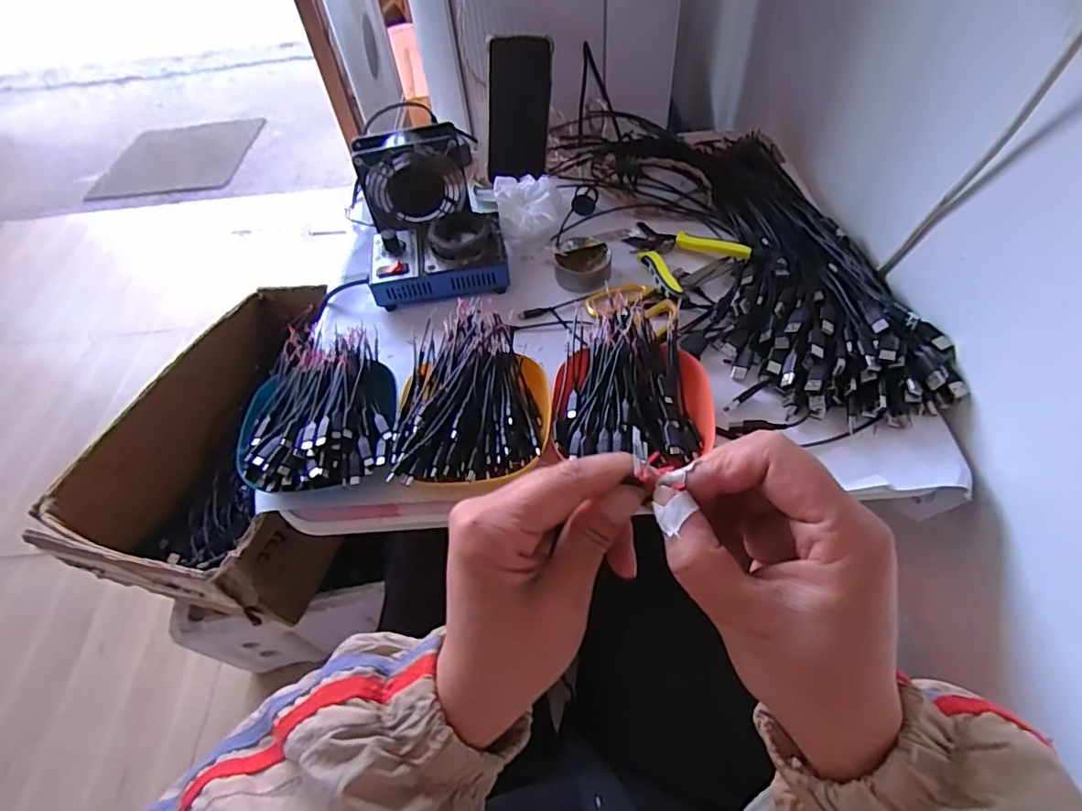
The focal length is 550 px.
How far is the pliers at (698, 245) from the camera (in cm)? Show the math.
Edges: (628, 235), (747, 260)
Physical size across the view: about 13.7 cm
Size in the image = sqrt((747 - 628)^2 + (260 - 235)^2) = 122 px
Depth = focal length * physical size / size in the image = 550 * 13.7 / 122 = 61.8 cm
